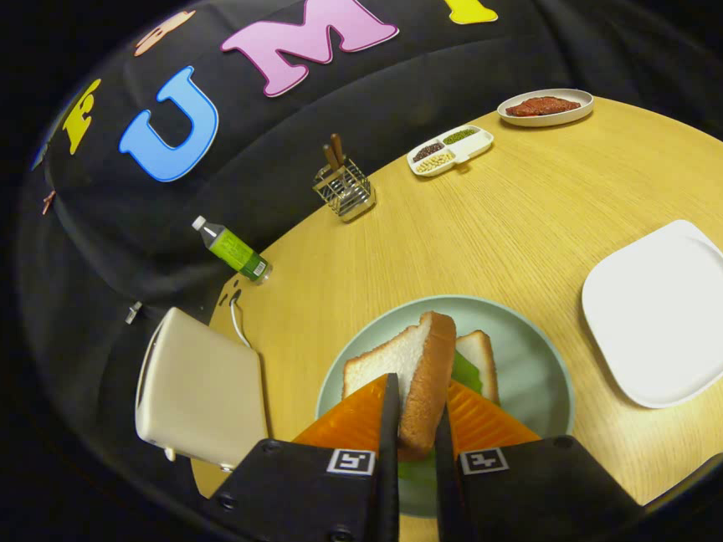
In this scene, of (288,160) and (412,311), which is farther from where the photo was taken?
(288,160)

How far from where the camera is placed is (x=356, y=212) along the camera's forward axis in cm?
47.2

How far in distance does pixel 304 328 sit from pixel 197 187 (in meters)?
0.575

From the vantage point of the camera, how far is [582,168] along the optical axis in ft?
0.722

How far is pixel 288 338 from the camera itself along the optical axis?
0.368 meters

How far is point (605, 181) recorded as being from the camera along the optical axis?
189 millimetres

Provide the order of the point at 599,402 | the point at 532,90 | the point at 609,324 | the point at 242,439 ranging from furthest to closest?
1. the point at 532,90
2. the point at 242,439
3. the point at 609,324
4. the point at 599,402

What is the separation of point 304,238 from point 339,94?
38.6 centimetres

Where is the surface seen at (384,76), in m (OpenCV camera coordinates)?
(0.020, -0.499, 0.466)

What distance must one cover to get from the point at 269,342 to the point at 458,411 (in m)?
0.351

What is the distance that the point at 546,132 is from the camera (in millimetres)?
304

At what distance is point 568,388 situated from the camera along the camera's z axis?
11.4cm

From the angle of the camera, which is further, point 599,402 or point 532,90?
point 532,90

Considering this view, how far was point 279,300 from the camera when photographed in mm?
465

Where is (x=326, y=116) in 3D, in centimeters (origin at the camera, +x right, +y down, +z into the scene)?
(-9.9, -39.9, 53.3)

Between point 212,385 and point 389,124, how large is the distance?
64.8cm

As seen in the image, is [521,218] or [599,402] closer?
[599,402]

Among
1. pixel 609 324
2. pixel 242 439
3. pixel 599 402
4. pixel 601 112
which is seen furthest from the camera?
pixel 601 112

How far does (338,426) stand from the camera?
3.59 inches

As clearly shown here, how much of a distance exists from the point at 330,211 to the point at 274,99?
0.345 m

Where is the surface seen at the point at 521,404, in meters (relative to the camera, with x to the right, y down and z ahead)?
(0.100, 0.103, 0.138)

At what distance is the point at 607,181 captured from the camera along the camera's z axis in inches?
7.36

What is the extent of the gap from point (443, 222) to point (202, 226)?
480mm
